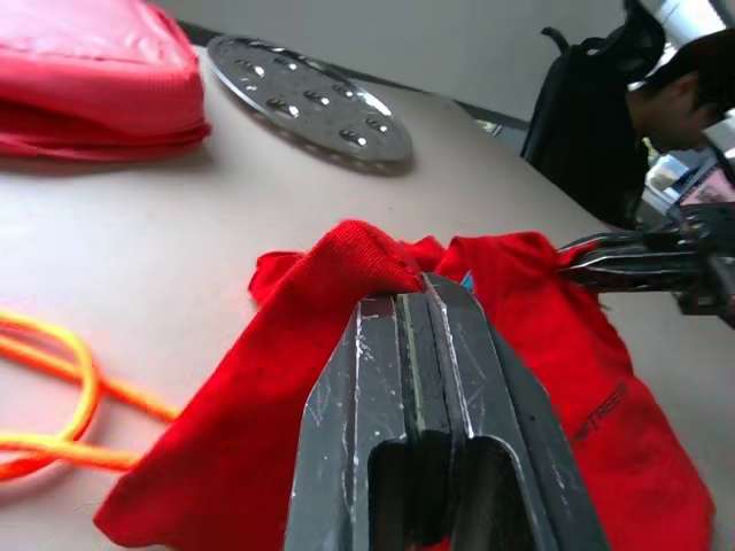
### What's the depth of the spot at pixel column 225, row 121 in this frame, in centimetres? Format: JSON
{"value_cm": 33.9}

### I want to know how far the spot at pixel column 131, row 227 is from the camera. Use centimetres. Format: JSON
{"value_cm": 21.3}

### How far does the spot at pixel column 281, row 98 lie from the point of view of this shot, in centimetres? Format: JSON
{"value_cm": 40.1}

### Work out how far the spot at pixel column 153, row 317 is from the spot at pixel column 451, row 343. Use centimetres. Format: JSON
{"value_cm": 14.6}

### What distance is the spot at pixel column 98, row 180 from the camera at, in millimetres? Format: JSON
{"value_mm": 228}

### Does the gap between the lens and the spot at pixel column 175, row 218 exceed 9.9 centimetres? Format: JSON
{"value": true}

